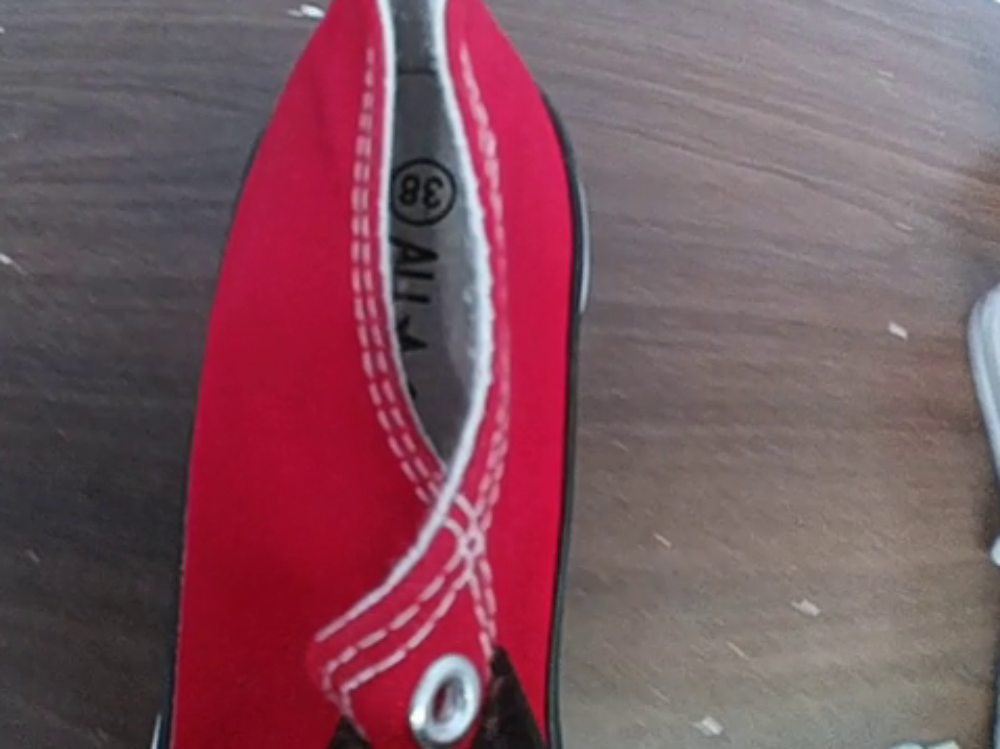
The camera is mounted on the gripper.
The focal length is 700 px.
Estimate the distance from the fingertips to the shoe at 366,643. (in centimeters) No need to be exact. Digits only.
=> 4
